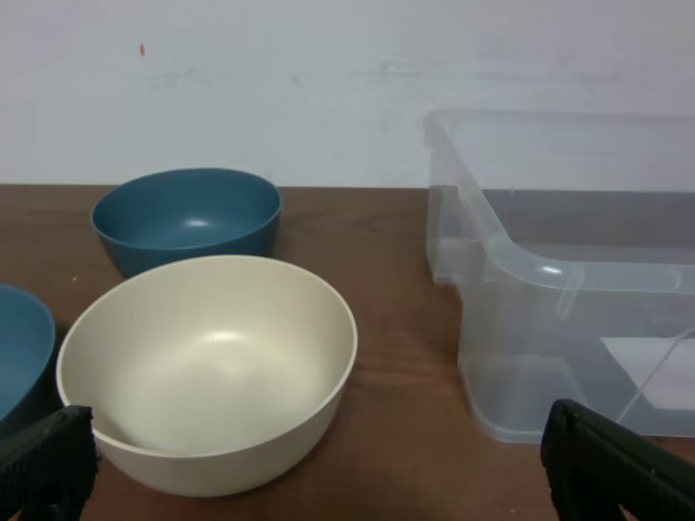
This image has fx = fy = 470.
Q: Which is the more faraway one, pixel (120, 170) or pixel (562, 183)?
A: pixel (120, 170)
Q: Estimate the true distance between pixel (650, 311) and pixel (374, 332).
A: 0.189m
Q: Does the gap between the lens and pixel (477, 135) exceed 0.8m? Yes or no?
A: no
